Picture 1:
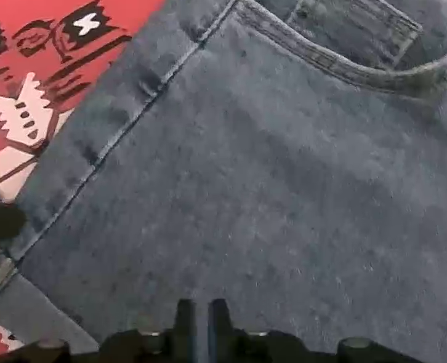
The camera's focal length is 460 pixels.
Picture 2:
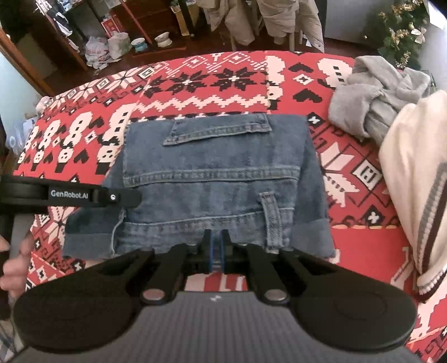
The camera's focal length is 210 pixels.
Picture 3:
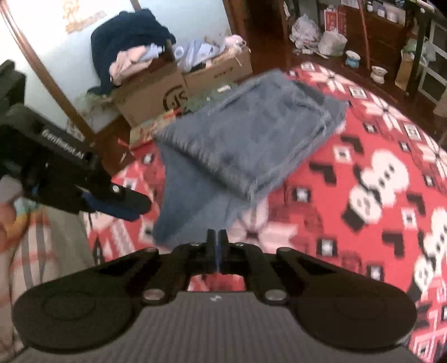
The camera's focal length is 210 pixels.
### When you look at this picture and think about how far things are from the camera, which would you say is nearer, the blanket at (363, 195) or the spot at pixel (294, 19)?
Going with the blanket at (363, 195).

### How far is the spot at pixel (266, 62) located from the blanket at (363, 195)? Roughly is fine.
Just about 153 cm.

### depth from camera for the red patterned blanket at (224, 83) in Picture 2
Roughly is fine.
It's about 31 cm away.

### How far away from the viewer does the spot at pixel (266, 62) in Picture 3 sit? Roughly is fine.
It's roughly 139 cm from the lens.

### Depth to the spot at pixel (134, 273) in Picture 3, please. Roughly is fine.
I'd estimate 6 cm.

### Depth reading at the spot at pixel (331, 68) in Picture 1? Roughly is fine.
I'd say 21 cm.

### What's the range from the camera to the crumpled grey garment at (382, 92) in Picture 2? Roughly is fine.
It's 18 cm away.

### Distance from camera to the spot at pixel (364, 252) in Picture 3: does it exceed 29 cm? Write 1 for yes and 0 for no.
0

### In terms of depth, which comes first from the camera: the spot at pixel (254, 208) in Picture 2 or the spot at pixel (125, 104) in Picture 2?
The spot at pixel (254, 208) in Picture 2 is closest.

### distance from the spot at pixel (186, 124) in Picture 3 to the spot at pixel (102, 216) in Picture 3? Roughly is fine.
Looks like 19 cm.

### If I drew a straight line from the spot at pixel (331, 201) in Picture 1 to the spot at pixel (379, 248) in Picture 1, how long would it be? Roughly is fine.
approx 3 cm

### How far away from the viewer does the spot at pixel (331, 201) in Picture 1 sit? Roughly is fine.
Roughly 20 cm from the viewpoint.

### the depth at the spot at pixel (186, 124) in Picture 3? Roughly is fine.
About 30 cm from the camera.

